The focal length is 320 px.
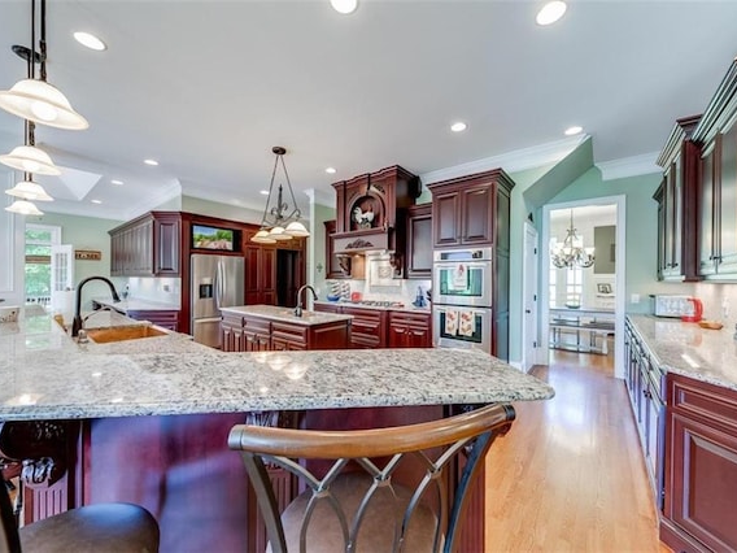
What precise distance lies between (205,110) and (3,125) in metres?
2.35

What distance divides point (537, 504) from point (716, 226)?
6.60 feet

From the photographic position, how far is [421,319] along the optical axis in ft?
14.2

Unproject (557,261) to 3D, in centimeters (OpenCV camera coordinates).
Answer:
(396, -31, 676)

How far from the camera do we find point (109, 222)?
299 inches

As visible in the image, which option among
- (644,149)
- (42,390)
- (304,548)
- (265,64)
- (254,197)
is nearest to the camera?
(304,548)

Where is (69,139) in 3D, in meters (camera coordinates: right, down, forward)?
(-3.50, -1.60, 3.77)

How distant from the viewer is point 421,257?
15.4ft

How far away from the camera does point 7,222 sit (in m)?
3.58

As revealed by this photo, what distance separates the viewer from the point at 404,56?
7.42 feet

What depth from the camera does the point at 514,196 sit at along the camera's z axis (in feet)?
13.3

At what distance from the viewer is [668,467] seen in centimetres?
160

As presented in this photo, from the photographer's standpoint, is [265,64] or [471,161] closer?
[265,64]

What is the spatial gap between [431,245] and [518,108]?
1.96 meters

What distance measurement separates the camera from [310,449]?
523 mm

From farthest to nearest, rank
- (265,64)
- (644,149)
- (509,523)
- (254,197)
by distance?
(254,197)
(644,149)
(265,64)
(509,523)

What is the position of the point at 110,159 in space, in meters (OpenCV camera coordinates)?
(-3.47, -1.58, 4.34)

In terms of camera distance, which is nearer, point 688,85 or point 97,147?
point 688,85

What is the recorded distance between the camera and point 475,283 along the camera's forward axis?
3.73 meters

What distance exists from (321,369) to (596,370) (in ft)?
16.1

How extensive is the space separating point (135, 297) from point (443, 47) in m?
7.74

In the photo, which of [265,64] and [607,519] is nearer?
[607,519]

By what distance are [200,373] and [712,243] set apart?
2.94 m
